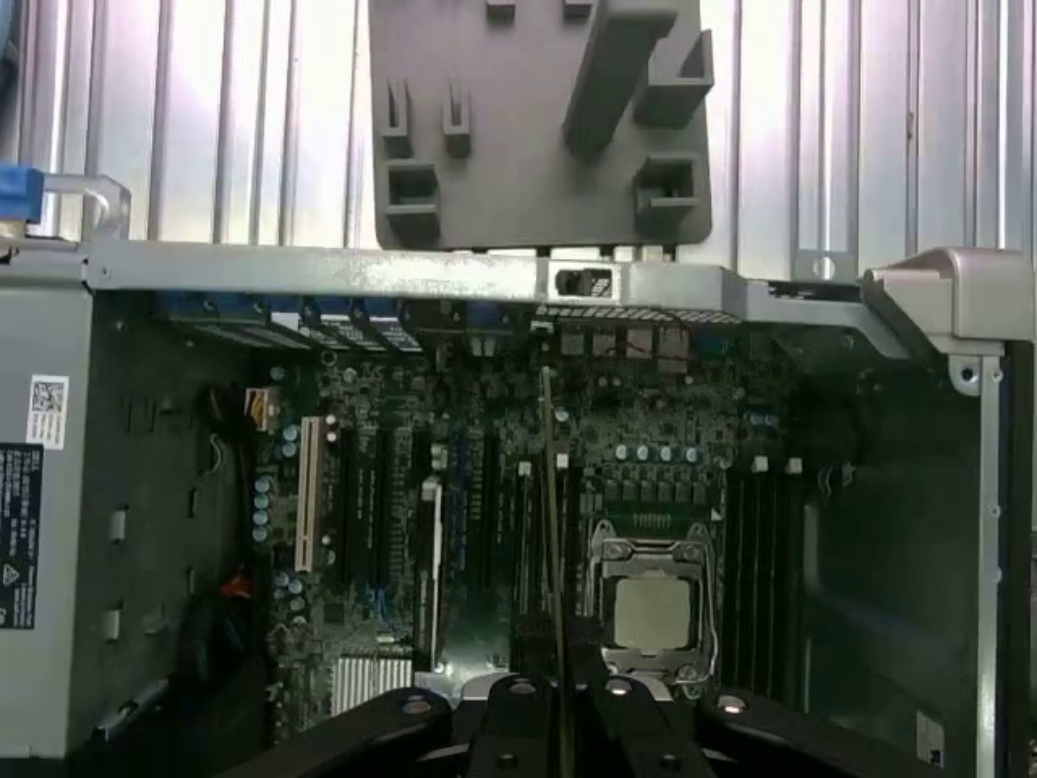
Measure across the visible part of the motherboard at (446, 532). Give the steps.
Real size ~ 27.4 cm
Opposite edges: (255, 549), (726, 508)
Size in pixels = sqrt((726 - 255)**2 + (549 - 508)**2) = 473 px
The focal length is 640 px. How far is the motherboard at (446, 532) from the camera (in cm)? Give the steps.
Depth = focal length * real size / size in pixels = 640 * 27.4 / 473 = 37.1 cm
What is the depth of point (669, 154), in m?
0.358
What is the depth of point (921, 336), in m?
0.239
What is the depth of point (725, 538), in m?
0.379
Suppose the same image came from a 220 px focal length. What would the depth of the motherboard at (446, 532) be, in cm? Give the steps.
Depth = focal length * real size / size in pixels = 220 * 27.4 / 473 = 12.7 cm
